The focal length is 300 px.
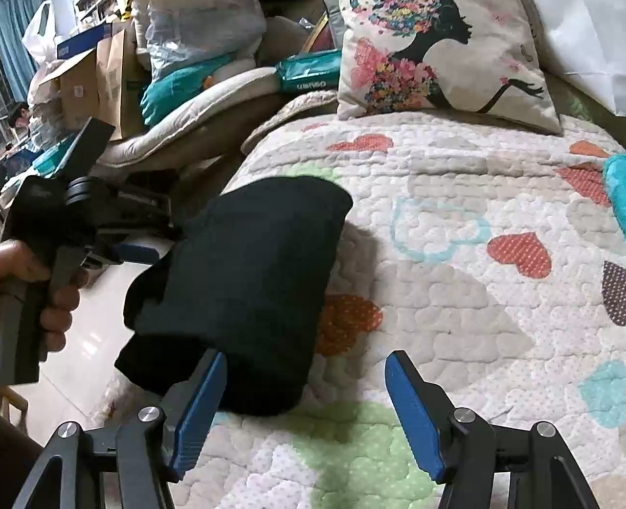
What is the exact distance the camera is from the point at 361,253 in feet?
0.845

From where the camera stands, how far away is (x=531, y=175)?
0.274 meters

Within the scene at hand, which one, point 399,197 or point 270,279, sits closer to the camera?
point 270,279

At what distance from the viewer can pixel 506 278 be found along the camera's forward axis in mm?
204

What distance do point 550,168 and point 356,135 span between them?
0.899ft

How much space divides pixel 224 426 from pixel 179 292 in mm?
90

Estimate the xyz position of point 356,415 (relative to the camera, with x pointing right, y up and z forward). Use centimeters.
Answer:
(2.6, -9.4, 15.8)

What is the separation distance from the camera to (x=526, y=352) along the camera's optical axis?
0.517ft

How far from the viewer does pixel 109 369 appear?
0.636m

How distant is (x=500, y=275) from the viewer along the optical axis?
20.8 cm

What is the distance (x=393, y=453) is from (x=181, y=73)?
0.768m

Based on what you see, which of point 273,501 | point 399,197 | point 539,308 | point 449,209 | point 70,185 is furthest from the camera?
point 399,197

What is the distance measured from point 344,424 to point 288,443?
0.035m

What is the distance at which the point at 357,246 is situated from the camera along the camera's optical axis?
0.866ft

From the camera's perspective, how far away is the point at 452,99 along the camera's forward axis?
1.224ft

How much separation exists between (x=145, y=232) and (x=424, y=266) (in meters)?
0.231

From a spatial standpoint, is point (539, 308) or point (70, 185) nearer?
point (70, 185)

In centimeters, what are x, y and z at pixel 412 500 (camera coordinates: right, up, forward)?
(5.4, -12.7, 11.1)

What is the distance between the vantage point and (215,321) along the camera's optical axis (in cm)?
14.2

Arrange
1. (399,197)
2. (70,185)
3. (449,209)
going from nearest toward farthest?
(70,185) < (449,209) < (399,197)

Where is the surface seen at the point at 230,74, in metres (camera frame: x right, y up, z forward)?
(-0.204, 0.457, 0.642)

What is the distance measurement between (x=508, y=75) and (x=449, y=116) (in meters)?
0.124

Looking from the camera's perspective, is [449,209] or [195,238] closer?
[195,238]
